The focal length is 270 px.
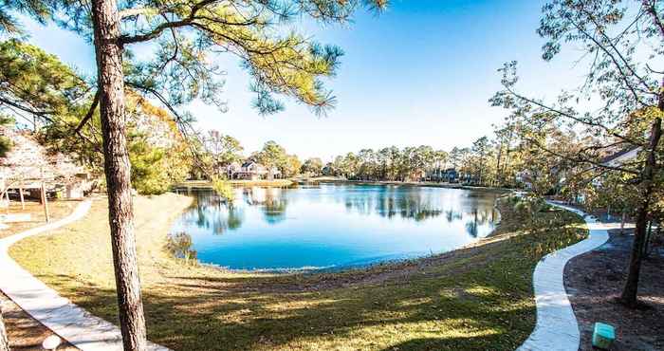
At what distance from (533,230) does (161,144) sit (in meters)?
29.6

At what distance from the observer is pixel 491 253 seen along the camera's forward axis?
1012cm

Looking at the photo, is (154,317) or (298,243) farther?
(298,243)

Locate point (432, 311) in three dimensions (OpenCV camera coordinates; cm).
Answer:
(193, 262, 529)

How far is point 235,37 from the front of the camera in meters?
3.29

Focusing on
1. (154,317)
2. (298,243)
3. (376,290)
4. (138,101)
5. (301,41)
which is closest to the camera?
(301,41)

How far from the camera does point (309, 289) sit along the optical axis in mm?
7703

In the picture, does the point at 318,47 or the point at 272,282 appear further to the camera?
the point at 272,282

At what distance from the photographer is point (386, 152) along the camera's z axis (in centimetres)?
7300

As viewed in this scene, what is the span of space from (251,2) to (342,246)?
518 inches

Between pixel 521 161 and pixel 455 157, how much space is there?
74.0 m

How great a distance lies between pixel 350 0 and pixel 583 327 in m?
6.72

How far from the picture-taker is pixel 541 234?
494 centimetres

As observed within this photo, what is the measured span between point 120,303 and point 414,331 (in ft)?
13.6

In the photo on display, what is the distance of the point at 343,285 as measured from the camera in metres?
8.21

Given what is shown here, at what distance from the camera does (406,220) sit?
69.8 ft

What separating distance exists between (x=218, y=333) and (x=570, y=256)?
10901 mm

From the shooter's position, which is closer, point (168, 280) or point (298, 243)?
point (168, 280)

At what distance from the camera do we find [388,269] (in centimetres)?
1012

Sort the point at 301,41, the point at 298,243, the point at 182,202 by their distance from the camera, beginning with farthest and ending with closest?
the point at 182,202 → the point at 298,243 → the point at 301,41

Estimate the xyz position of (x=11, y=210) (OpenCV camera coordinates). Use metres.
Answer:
(-17.55, 1.90, 15.06)

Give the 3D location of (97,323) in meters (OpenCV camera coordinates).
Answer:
(-4.01, 2.54, 4.70)

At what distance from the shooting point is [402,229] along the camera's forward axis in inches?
728
